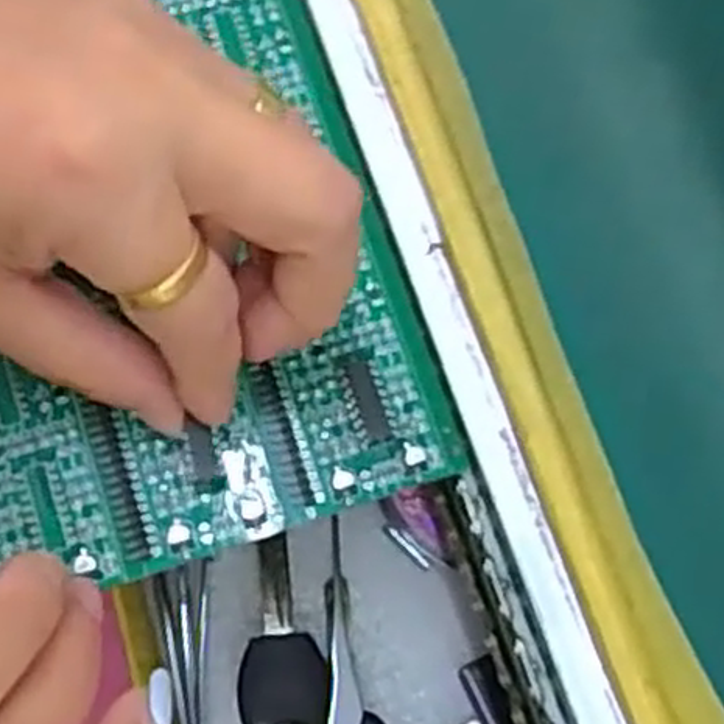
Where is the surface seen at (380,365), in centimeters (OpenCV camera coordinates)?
(0.4, 0.1, 25.8)

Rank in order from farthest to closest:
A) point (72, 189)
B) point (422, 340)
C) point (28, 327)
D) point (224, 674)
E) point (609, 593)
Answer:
1. point (224, 674)
2. point (422, 340)
3. point (609, 593)
4. point (28, 327)
5. point (72, 189)

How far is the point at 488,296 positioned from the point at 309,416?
4.9cm

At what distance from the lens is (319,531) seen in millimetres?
320

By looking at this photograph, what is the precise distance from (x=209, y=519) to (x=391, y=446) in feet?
0.15

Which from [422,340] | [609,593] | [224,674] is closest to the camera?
[609,593]

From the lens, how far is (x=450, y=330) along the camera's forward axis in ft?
0.84

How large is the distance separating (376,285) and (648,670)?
0.10 metres

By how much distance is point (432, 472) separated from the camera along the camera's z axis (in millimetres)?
252

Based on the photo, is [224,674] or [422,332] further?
[224,674]

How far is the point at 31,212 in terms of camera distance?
18.3 cm

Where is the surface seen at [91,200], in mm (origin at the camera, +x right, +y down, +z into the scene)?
(-45, -27, 182)

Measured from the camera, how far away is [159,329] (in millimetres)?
204

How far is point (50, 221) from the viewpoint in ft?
0.61

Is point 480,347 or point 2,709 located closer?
point 2,709

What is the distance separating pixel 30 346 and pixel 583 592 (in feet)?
0.41

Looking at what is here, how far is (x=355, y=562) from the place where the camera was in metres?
0.32

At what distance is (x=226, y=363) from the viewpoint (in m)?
0.22

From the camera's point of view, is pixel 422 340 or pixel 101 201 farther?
pixel 422 340

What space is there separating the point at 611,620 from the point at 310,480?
0.236 feet

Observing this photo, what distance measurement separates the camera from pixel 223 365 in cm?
21.8

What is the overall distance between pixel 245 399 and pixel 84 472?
0.04 metres

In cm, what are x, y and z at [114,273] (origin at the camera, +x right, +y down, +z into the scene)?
(-4.4, -1.6, 19.4)
